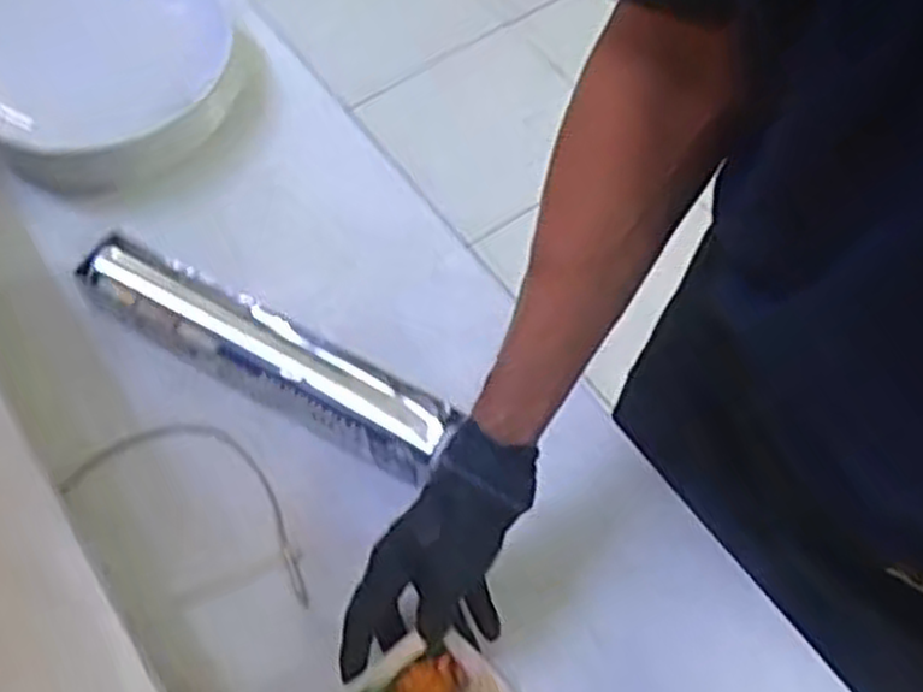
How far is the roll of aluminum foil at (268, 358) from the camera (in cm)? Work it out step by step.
Edge pixels: (82, 259), (440, 451)
Actual span ≈ 30.5 cm
Apparent span = √((440 - 82)² + (451 - 259)²) = 406 px
Focal length ≈ 940 px
Depth = focal length · actual span / apparent span = 940 · 30.5 / 406 = 70.6 cm
